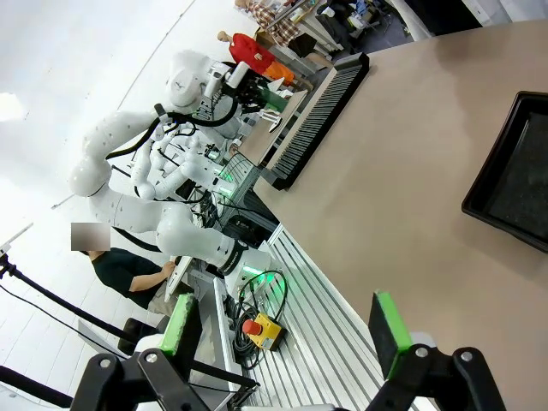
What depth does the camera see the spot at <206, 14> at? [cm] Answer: about 445 cm
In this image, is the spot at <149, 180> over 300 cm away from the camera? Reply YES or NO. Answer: NO
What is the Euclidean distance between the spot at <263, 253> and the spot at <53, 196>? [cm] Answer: about 474 cm
